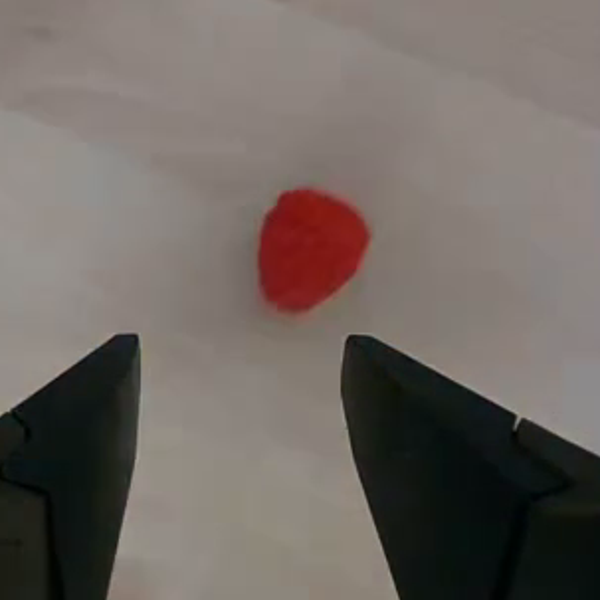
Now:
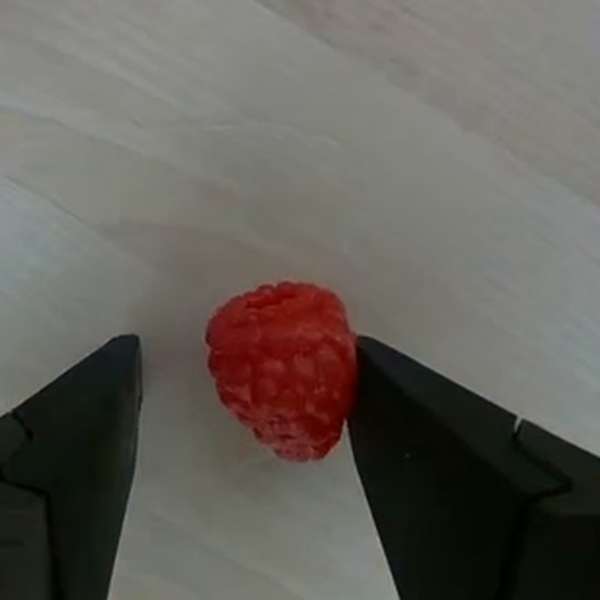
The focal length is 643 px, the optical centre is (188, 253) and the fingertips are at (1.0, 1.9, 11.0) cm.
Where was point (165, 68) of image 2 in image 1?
[192, 47]
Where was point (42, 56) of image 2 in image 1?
[99, 50]
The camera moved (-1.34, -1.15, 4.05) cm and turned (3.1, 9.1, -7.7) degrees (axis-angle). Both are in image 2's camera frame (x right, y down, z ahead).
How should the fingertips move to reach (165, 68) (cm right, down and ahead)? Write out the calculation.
Match in image 1: (192, 47)
Lens distortion: small
Without the rotation = (192, 47) rotated by (-3.1, -9.1, 7.7) degrees = (115, 79)
Shift in x = 115 − 165 = -50 px
Pixels from centre = 115 − 188 = -73 px
Depth = (focal length × move right − pixels from centre × move ahead) ÷ shift = (643 × (-1.34) − (-73) × 4.05) ÷ (-50) = (-861.62 − (-295.65)) ÷ (-50) = -565.97 ÷ (-50) = 11.3 cm
Right of the camera = (x − centre x) × depth ÷ focal length = (165 − 188) × 11.3 ÷ 643 = -0.4 cm
Down from the camera = (y − centre y) × depth ÷ focal length = (68 − 253) × 11.3 ÷ 643 = -3.3 cm
From the fingertips = (right, down, depth) − fingertips = (-0.4, -3.3, 11.3) − (1.0, 1.9, 11.0) = (-1.4, -5.2, 0.3) cm
Would the fingertips close on that exact spot? no
